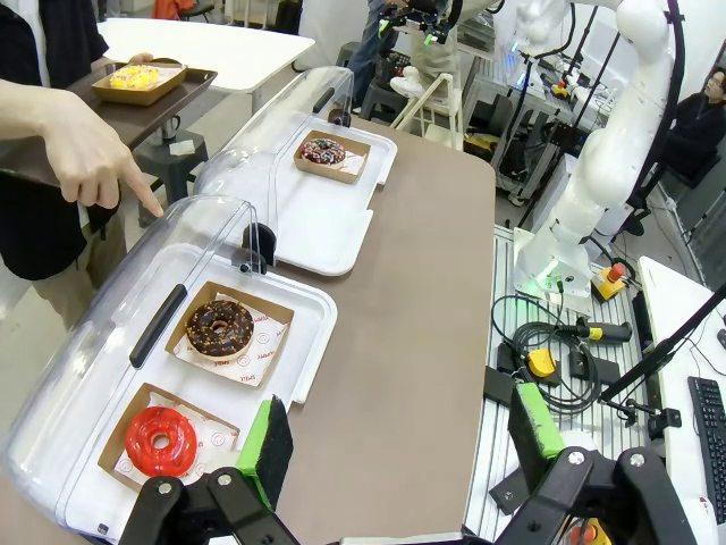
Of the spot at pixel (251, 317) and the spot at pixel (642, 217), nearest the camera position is the spot at pixel (251, 317).
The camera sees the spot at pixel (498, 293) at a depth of 0.934 m.
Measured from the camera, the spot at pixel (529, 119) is 2.486 m away.
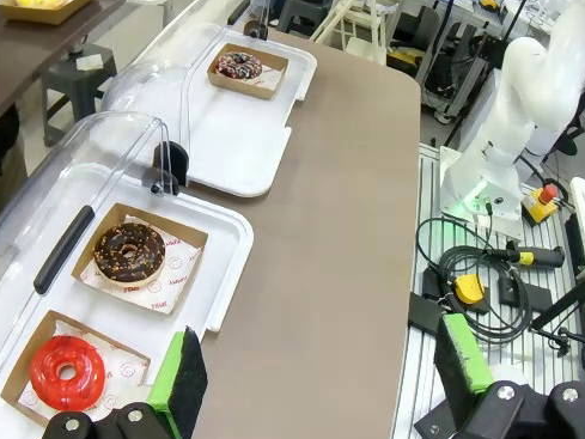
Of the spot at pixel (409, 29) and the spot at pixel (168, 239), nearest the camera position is the spot at pixel (168, 239).
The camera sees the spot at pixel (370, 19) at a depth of 1.555 m.
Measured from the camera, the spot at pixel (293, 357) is 0.535 m away.
